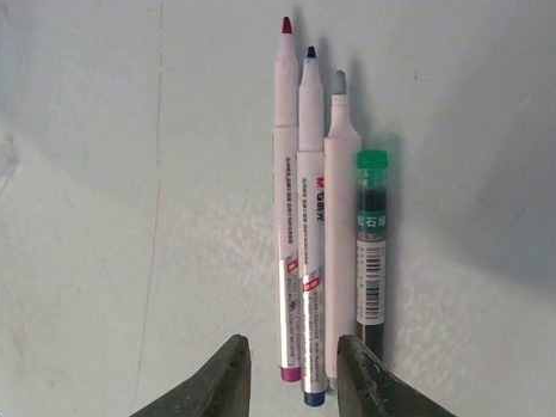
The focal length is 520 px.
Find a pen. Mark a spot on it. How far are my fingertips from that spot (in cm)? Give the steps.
Where the fingertips would meet: pixel (291, 347), depth ≈ 14.9 cm
Pen: pixel (313, 104), depth ≈ 16.9 cm
Ahead = object depth - fingertip depth = 16.9 - 14.9 = 2.0 cm
Right of the fingertips ≈ 0.7 cm
Down from the fingertips ≈ -7.7 cm
Total distance = sqrt(ahead^2 + right^2 + down^2) = sqrt(2.0^2 + 0.7^2 + (-7.7)^2) = 8.0 cm
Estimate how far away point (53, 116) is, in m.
0.258
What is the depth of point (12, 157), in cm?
29.1
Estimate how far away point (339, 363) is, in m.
0.128
